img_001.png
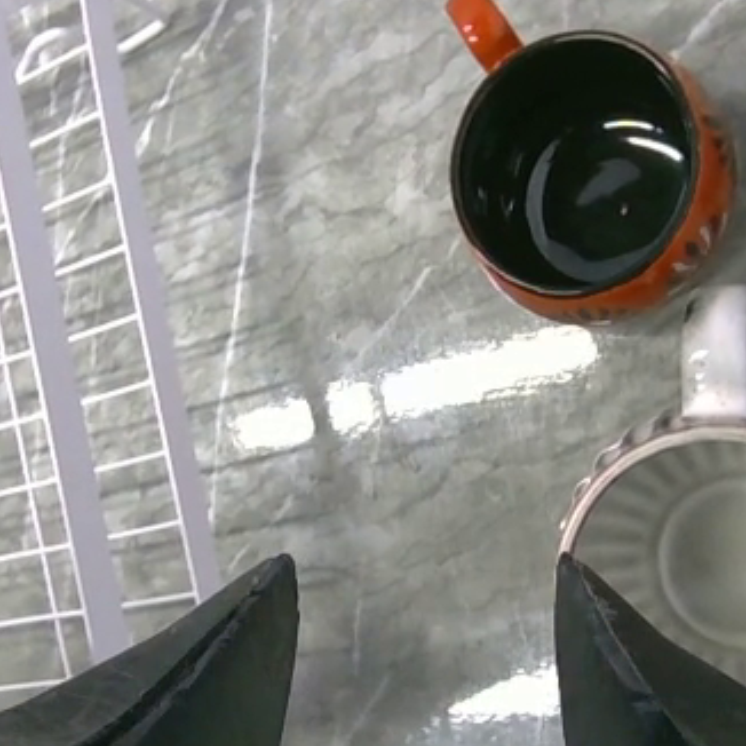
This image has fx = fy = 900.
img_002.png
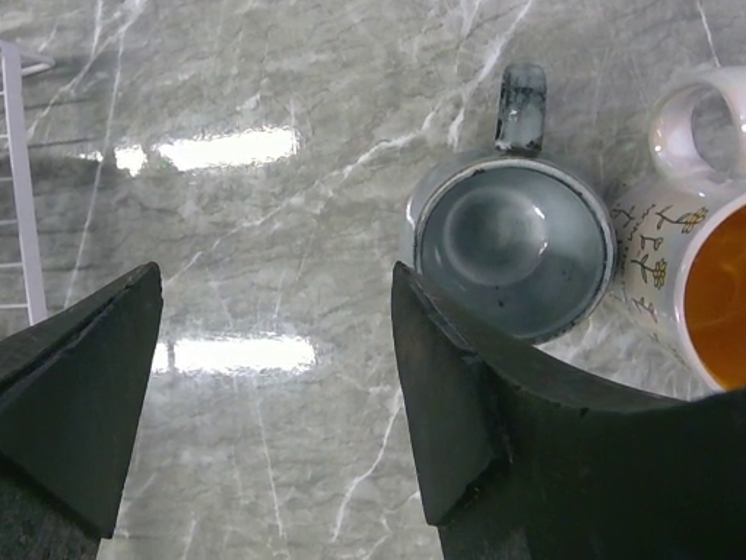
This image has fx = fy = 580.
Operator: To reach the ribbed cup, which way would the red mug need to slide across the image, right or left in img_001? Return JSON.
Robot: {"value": "right"}
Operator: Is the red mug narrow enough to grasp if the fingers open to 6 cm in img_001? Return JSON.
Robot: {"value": false}
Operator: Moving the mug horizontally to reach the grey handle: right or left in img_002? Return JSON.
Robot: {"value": "left"}
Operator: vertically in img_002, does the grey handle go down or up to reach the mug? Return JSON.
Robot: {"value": "down"}
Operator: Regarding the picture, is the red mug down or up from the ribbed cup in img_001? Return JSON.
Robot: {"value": "up"}
